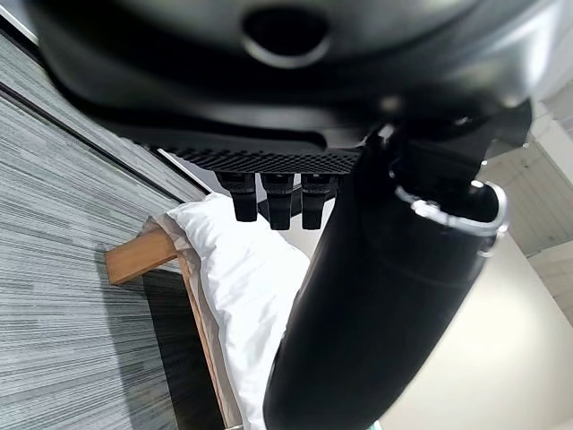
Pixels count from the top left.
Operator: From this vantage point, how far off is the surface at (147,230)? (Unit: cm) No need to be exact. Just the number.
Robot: 110
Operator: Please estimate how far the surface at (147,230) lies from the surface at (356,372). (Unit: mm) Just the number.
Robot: 1206
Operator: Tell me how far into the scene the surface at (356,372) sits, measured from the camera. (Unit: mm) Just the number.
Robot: 70
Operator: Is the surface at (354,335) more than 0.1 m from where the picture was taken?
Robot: No.
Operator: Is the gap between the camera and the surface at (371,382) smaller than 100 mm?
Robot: Yes.
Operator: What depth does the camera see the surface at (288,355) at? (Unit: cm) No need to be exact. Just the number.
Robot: 8
